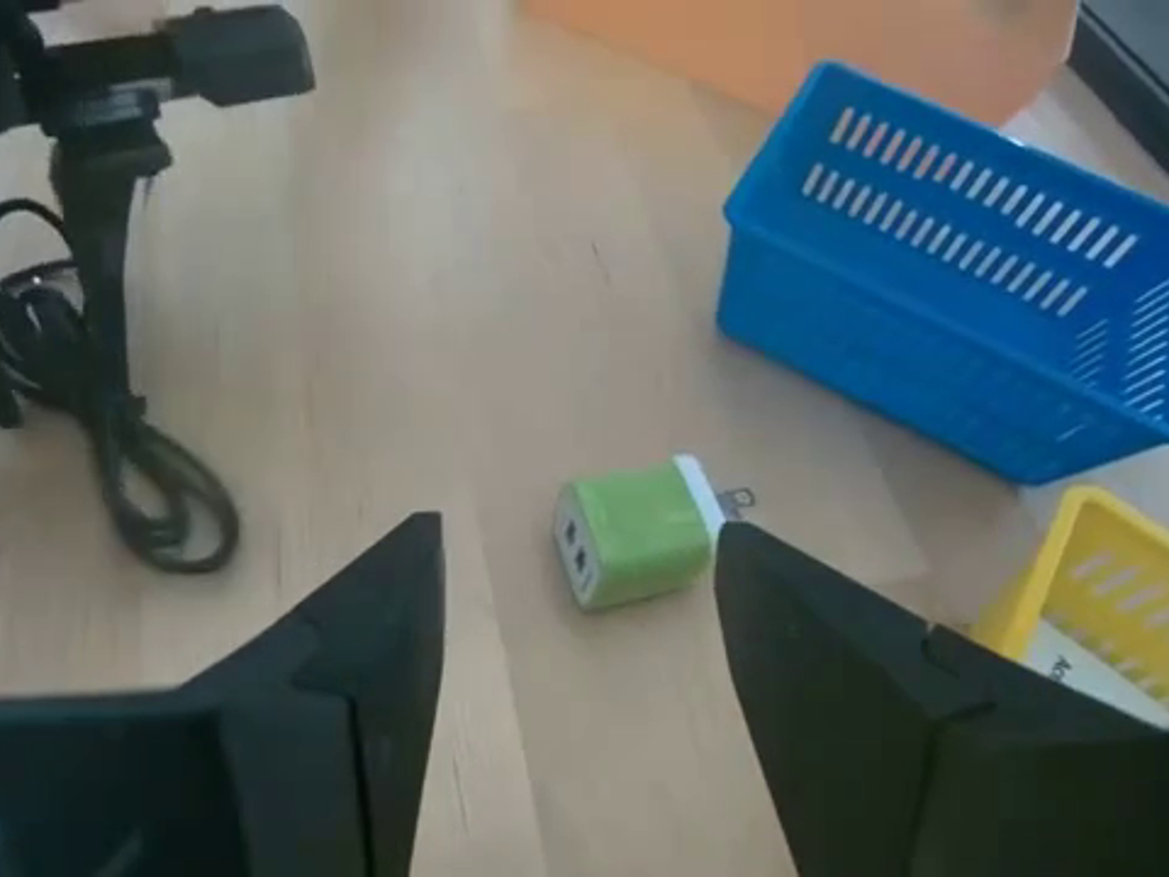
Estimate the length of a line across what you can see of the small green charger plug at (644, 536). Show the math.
Actual span ≈ 3.6 cm
Edges: (626, 469), (660, 596)
Apparent span = √((660 − 626)² + (596 − 469)²) = 131 px
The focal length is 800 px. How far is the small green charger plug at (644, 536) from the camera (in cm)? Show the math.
Depth = focal length × actual span / apparent span = 800 × 3.6 / 131 = 22.0 cm
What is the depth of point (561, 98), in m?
0.359
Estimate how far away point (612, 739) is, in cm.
21.1
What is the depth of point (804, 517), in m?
0.258
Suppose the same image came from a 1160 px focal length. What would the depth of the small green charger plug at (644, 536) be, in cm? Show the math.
Depth = focal length × actual span / apparent span = 1160 × 3.6 / 131 = 31.9 cm
